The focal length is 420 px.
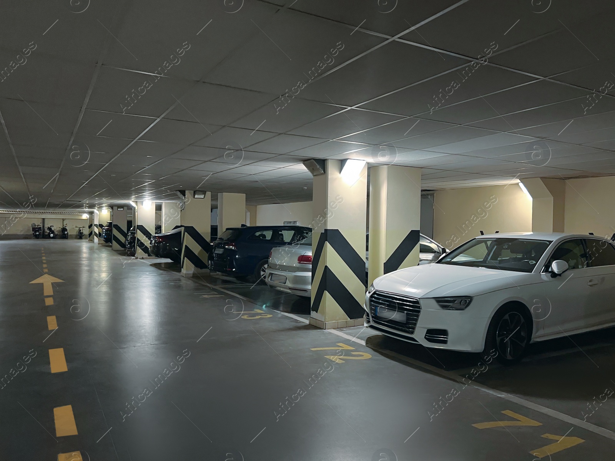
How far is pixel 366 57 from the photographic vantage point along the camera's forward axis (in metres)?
2.64

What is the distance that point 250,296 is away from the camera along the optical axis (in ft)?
28.7

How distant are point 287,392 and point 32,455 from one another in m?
1.89

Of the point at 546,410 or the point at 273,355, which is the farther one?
the point at 273,355

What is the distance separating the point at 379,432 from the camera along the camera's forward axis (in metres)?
2.99

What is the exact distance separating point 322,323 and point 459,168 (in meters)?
3.74

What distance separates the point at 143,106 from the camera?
3730mm

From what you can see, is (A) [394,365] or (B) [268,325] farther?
(B) [268,325]

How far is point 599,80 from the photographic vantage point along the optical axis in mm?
2973

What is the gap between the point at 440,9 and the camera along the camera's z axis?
205cm

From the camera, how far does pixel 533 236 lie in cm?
533

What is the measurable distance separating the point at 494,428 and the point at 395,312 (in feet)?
5.70

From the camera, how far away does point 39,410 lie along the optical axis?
3.25m

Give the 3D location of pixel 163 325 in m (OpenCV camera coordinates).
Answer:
(-2.12, 1.40, 6.12)

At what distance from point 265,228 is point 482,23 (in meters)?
8.39

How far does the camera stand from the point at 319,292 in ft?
21.1

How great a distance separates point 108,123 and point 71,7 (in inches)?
98.9

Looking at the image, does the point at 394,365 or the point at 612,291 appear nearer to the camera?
the point at 394,365

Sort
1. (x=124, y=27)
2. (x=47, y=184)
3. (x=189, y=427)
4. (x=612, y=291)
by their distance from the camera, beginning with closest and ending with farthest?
(x=124, y=27), (x=189, y=427), (x=612, y=291), (x=47, y=184)

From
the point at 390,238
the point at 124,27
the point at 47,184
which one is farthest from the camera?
the point at 47,184

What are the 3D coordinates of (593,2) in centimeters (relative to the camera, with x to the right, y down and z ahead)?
(135, -108, 196)

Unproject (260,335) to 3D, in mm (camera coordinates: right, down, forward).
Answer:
(-634, 1421, 5598)

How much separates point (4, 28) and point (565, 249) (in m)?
5.79
